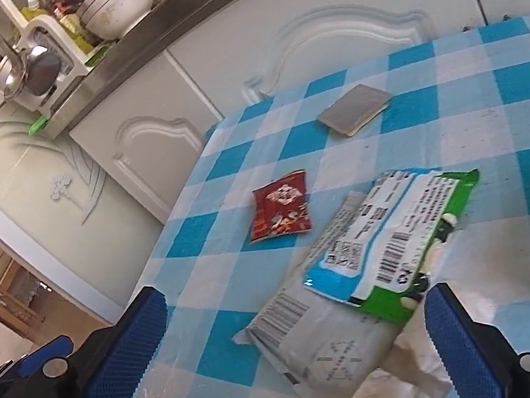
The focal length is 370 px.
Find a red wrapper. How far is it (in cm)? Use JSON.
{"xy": [281, 213], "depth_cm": 29.1}
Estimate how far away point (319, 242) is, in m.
0.246
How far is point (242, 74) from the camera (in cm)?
49.4
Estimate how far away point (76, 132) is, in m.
0.696
